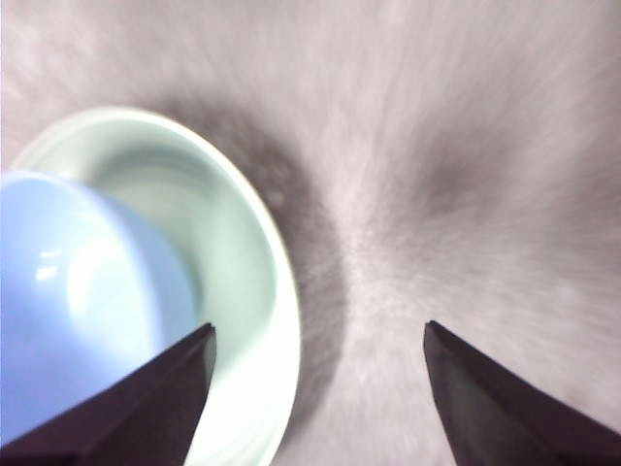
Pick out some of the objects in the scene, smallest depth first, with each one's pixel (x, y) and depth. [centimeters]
light green bowl: [232, 248], 19.2 cm
blue cup: [91, 292], 22.2 cm

